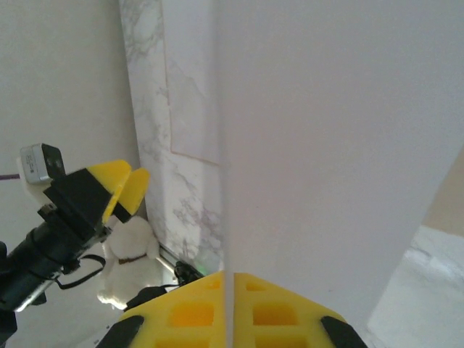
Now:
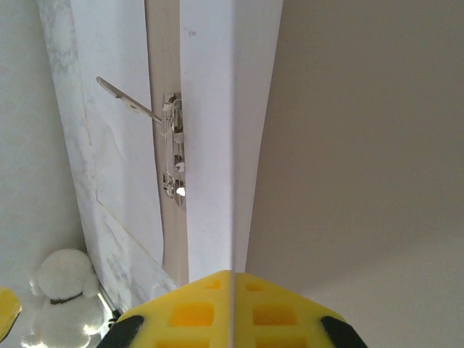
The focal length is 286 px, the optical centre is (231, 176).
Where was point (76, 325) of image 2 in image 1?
[141, 282]
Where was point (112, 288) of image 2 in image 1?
[175, 240]
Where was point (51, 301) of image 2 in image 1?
[120, 261]
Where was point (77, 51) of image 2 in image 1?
[163, 31]
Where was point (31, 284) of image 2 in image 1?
[103, 248]
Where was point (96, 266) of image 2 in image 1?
[157, 229]
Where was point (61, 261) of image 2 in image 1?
[129, 225]
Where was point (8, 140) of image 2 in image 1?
[91, 119]
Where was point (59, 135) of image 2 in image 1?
[128, 117]
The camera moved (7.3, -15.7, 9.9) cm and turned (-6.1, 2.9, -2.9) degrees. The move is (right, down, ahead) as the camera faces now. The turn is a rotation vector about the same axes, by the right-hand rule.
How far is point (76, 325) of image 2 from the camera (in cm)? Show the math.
Match in image 1: (141, 282)
Lens distortion: small
Corrected for the turn = (141, 282) rotated by (6.1, -2.9, 2.9) degrees = (124, 245)
Shift in y = 245 - 325 = -80 px
Pixels from centre = 245 - 176 = 69 px
Depth = (focal length * move down - pixels from centre * move ahead) / shift = (286 * (-15.7) - 69 * 9.9) / (-80) = (-4490.2 - 683.1) / (-80) = -5173.3 / (-80) = 64.7 cm
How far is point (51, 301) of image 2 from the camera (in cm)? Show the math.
Match in image 1: (120, 261)
Lens distortion: small
Corrected for the turn = (120, 261) rotated by (6.1, -2.9, 2.9) degrees = (103, 224)
Shift in y = 224 - 301 = -77 px
Pixels from centre = 224 - 176 = 48 px
Depth = (focal length * move down - pixels from centre * move ahead) / shift = (286 * (-15.7) - 48 * 9.9) / (-77) = (-4490.2 - 475.2) / (-77) = -4965.4 / (-77) = 64.5 cm
